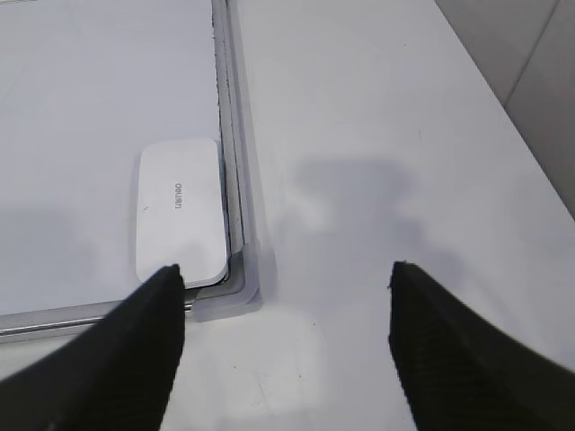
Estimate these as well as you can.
Determine whether the eraser at <181, 211> is positioned at a distance of less than 9.3in from the camera.

no

The blackboard at <82, 100> — depth?

17.2in

What's the camera's distance to the table at <377, 135>?

16.4in

